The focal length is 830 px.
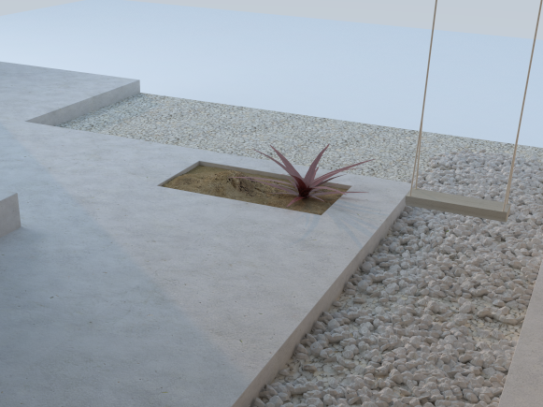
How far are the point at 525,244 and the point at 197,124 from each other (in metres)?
3.00

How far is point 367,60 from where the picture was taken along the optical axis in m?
12.8

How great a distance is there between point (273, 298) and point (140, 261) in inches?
27.9

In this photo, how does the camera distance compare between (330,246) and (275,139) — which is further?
(275,139)

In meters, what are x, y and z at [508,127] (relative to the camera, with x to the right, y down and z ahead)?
(2.64, -0.83, 9.38)

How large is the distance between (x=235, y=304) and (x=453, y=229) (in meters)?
1.63

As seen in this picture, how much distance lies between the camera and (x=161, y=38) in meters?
13.9

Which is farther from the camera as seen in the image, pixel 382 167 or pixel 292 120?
pixel 292 120

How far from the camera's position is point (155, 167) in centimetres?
516

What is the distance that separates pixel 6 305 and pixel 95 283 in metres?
0.40

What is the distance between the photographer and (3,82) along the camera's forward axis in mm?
7178

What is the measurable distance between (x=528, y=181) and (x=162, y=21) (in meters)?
11.3

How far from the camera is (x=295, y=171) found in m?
4.92

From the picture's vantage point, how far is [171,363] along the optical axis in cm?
301

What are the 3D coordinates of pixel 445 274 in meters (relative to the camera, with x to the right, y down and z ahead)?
(0.87, 0.35, 4.11)

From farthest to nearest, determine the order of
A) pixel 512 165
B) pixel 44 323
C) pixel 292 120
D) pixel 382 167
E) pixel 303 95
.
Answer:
pixel 303 95 → pixel 292 120 → pixel 382 167 → pixel 512 165 → pixel 44 323

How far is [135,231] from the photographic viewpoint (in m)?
4.19

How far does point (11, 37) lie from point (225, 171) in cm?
969

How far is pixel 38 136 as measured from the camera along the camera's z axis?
572cm

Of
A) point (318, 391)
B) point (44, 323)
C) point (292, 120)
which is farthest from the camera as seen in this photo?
point (292, 120)

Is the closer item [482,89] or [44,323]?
[44,323]

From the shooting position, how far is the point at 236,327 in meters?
3.28

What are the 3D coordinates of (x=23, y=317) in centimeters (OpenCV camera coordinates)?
(-100, 46, 330)
